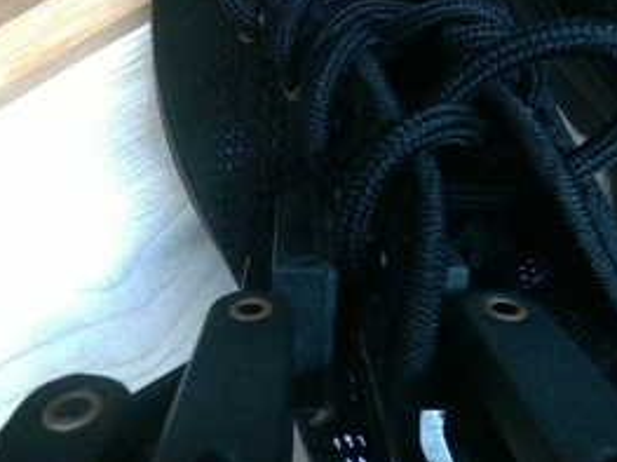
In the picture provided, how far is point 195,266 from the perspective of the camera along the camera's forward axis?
0.170 meters

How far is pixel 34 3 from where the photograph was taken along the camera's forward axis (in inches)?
6.89

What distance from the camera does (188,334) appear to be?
0.168m

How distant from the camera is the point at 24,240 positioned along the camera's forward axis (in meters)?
0.170

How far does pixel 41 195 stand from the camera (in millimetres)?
172

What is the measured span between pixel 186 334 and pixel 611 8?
0.159 m

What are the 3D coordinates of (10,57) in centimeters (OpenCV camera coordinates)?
(-10.1, -5.9, 16.8)

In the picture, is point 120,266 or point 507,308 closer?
point 507,308

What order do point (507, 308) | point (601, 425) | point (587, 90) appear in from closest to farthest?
point (601, 425), point (507, 308), point (587, 90)

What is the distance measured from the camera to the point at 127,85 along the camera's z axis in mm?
177

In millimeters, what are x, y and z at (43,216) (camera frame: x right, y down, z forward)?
(-90, -5, 171)

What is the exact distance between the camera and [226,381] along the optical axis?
6.0cm

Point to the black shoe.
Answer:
[249,144]

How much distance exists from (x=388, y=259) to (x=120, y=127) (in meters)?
0.127

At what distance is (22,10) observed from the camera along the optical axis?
0.174 metres

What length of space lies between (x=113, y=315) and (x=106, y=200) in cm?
3.9

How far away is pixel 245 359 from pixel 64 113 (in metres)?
0.148

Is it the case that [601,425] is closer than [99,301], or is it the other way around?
[601,425]
